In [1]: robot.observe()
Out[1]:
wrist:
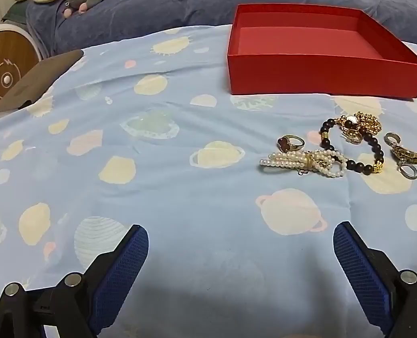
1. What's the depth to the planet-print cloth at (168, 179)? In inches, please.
7.9in or so.
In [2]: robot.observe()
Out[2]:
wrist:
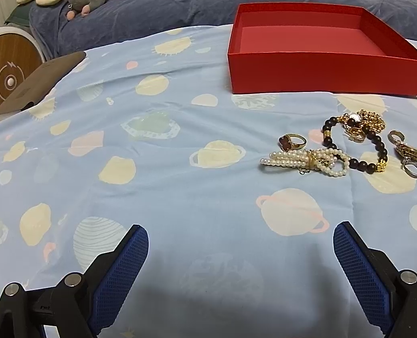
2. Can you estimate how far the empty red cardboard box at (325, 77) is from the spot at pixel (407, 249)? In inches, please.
Best guess: 7.4in.
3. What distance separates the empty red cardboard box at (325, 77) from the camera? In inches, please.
Around 9.0in.
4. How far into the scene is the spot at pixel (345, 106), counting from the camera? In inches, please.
8.8in, roughly.
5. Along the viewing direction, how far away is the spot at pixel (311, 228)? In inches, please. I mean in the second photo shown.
Somewhere near 5.9in.
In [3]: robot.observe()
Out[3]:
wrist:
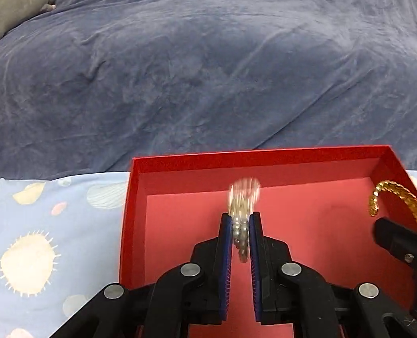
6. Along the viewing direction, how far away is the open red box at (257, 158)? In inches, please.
It's roughly 7.9in from the lens.
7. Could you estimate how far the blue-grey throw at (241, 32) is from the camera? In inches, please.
20.9in, roughly.
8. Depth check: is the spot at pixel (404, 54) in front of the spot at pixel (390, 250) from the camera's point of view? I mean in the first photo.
no
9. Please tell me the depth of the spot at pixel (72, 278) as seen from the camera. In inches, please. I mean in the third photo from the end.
The camera is 2.9in from the spot at pixel (72, 278).
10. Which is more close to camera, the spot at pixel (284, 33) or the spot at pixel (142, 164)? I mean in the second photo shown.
The spot at pixel (142, 164).
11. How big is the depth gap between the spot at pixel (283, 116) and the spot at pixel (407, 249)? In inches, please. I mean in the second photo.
Looks like 4.2in.
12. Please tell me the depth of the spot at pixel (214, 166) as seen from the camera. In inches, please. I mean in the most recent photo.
Its depth is about 7.9in.
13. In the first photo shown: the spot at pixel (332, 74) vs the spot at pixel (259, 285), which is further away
That would be the spot at pixel (332, 74).
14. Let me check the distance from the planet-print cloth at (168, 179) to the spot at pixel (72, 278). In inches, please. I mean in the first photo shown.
Roughly 5.2in.
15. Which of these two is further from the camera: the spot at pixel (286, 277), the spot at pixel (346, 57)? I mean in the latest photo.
The more distant is the spot at pixel (346, 57).
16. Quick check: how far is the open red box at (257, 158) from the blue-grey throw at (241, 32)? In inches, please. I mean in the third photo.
It comes to 18.3in.
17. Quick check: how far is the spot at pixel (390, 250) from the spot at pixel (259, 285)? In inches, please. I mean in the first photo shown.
My estimate is 3.7in.
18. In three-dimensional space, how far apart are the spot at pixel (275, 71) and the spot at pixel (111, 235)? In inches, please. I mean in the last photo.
Straight line: 20.7in.
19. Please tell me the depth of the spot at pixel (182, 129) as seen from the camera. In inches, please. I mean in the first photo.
9.5in or so.
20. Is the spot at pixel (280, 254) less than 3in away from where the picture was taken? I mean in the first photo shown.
no
